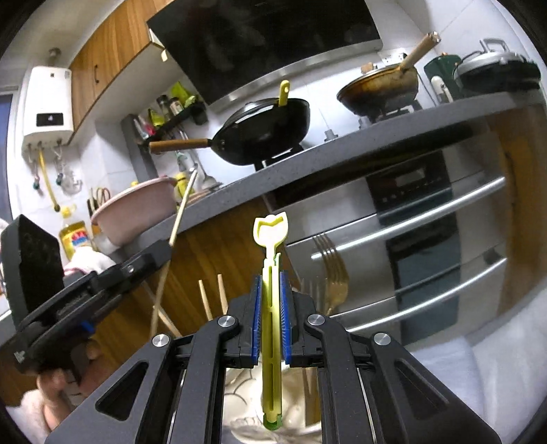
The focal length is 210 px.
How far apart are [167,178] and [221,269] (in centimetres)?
30.0

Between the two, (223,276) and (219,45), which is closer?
(223,276)

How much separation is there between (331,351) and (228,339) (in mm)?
38

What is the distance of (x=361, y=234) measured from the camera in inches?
15.82

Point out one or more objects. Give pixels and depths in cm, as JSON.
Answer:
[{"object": "steel oven handles", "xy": [421, 217], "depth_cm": 32.8}]

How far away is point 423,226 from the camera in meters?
0.368

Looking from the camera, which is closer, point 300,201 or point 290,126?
point 300,201

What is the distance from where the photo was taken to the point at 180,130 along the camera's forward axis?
3.122 ft

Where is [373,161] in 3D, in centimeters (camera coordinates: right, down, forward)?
(19.6, -11.9, 38.0)

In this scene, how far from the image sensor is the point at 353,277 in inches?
16.99

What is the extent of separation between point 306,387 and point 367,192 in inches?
13.60

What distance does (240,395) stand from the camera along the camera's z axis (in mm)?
131

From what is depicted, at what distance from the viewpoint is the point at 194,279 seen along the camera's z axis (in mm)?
522

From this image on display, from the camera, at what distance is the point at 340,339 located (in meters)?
0.067

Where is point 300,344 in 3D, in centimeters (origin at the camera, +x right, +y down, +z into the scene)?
(1.0, 4.5, 7.0)

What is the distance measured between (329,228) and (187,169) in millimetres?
860

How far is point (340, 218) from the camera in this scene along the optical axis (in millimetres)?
405

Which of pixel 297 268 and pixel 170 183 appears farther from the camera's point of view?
pixel 170 183
